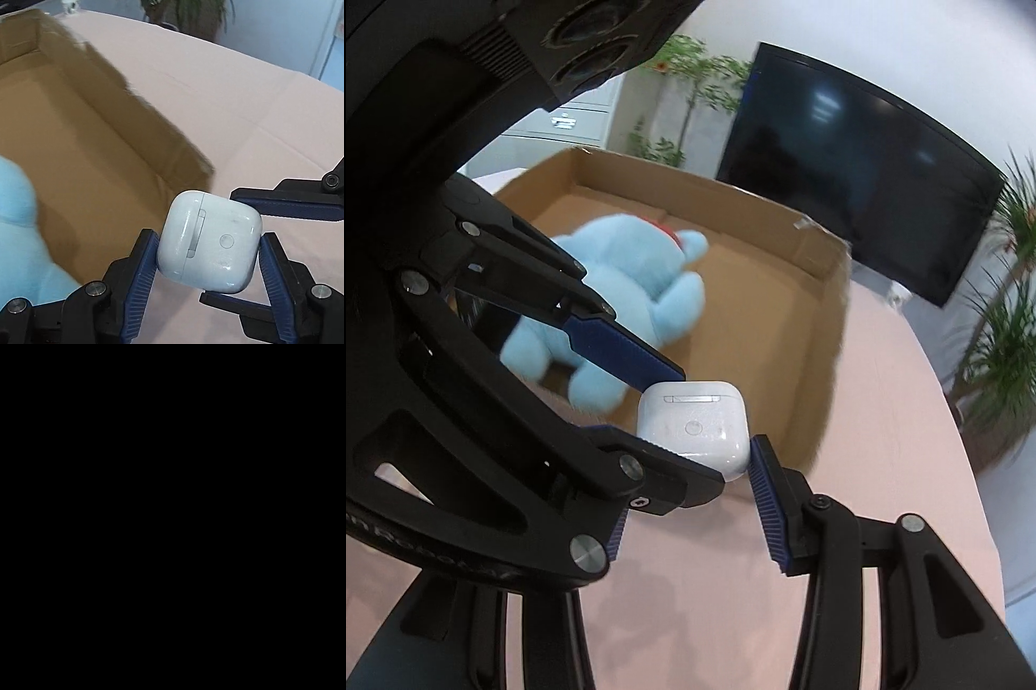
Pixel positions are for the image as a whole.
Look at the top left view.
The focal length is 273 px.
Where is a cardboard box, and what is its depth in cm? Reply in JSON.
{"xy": [115, 97], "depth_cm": 26.8}
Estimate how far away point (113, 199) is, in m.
0.268
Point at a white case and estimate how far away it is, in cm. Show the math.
Position in the image: (208, 243)
Opposite edges: (197, 288), (223, 197)
Size in the image = sqrt((223 - 197)^2 + (288 - 197)^2) = 95 px
True size: about 5.0 cm
Depth = focal length * true size / size in the image = 273 * 5.0 / 95 = 14.4 cm
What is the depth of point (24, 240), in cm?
15.9
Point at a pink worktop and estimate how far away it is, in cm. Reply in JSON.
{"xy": [248, 115], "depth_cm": 43.4}
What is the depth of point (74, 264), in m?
0.217
